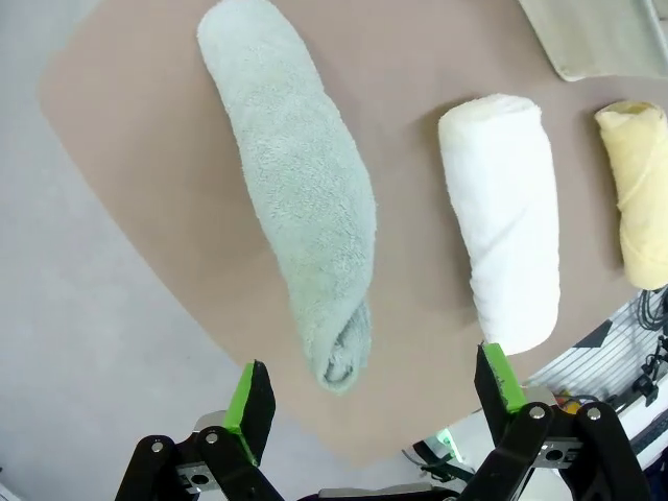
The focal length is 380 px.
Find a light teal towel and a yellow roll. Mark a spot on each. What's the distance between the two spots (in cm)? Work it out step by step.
Light teal towel: at (307, 176), depth ≈ 16.1 cm
Yellow roll: at (634, 127), depth ≈ 25.5 cm
Gap in the image plane ≈ 30.1 cm
Depth gap = 25.5 − 16.1 = 9.4 cm
Distance = √(gap in the image plane² + depth gap²) = √(30.1² + 9.4²) = 31.5 cm
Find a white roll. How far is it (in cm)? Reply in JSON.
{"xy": [495, 143], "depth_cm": 24.1}
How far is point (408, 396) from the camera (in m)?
0.41
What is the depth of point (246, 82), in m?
0.20
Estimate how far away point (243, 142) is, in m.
0.19
